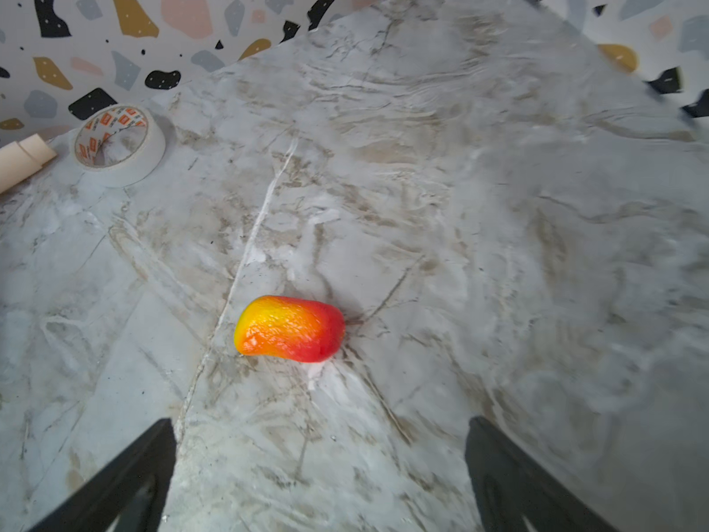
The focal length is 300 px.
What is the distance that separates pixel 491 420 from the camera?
224mm

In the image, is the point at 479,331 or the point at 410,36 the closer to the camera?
the point at 479,331

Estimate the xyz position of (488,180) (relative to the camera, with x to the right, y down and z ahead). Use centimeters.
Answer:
(12.5, -7.7, 30.0)

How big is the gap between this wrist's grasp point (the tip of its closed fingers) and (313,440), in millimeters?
140

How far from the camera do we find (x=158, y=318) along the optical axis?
0.244 m

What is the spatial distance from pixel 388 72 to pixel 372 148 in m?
0.108

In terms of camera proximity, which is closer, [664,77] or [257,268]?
[257,268]

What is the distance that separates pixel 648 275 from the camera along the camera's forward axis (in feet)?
0.875

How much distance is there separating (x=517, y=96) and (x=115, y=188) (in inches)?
17.44

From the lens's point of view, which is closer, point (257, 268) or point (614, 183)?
point (257, 268)

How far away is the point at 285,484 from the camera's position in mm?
205

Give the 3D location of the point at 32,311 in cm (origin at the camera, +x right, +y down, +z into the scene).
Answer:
(-29.8, 3.9, 24.4)

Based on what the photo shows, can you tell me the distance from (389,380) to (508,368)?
8.8 cm

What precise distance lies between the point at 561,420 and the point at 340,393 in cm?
15.4

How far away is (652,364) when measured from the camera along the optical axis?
0.241 metres

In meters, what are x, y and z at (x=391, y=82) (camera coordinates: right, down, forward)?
(0.041, -0.199, 0.350)

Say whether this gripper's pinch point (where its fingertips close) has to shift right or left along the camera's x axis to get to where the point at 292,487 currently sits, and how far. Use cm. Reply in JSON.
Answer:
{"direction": "left", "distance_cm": 3.2}

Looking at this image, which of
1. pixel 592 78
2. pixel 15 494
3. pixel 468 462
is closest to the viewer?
pixel 468 462

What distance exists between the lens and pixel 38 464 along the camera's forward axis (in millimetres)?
202

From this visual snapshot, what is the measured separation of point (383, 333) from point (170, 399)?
0.176 meters

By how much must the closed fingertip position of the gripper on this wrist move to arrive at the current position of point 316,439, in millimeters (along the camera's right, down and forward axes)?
(-17, 68, 121)

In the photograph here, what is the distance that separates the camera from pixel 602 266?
26.9 cm

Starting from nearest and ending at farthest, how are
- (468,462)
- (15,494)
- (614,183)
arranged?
(468,462), (15,494), (614,183)

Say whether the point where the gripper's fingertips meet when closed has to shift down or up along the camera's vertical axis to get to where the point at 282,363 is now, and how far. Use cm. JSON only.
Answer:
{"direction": "down", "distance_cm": 2.4}

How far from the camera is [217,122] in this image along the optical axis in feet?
1.079

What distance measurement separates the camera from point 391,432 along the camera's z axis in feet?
0.718

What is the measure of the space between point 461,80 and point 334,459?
14.84 inches
